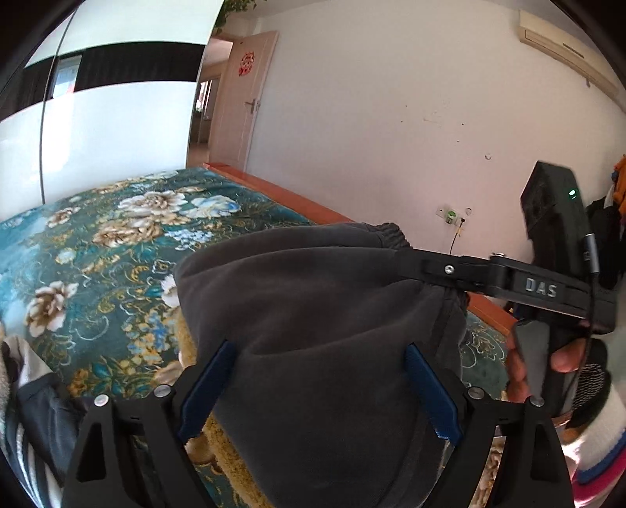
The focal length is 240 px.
| the point at (241, 416) depth (centimeters) | 10.5 |
| the point at (305, 394) to the point at (443, 422) straight line (centimeters) | 6.7 |
| farther object (the point at (148, 369) | the point at (129, 243)) | point at (129, 243) |
